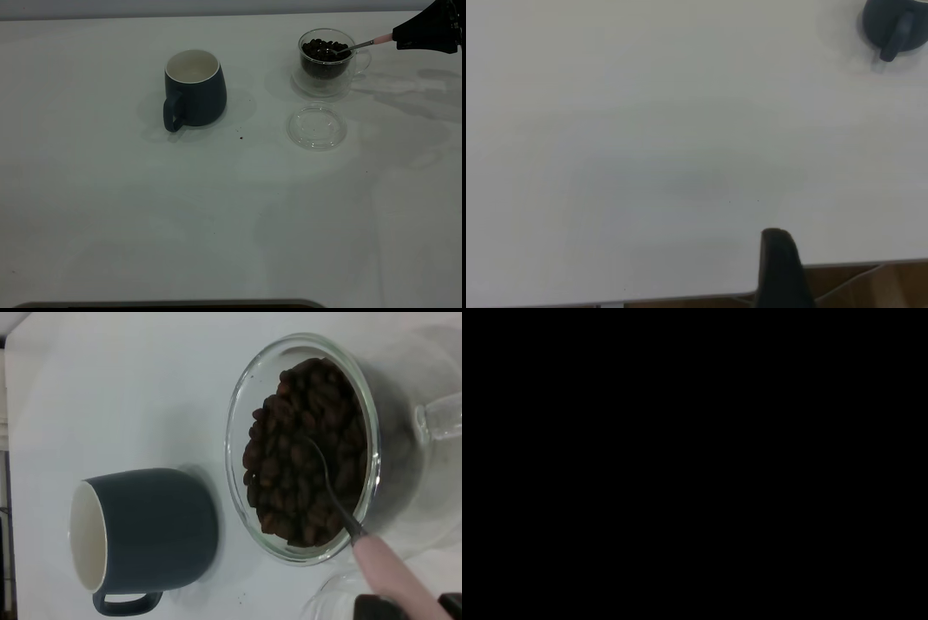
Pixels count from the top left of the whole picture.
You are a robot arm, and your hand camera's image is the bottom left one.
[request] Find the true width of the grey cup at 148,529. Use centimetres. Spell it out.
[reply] Eleven centimetres
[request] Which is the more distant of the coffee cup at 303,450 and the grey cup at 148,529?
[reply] The grey cup
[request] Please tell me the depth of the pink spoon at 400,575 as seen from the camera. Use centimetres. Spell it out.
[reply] Twelve centimetres
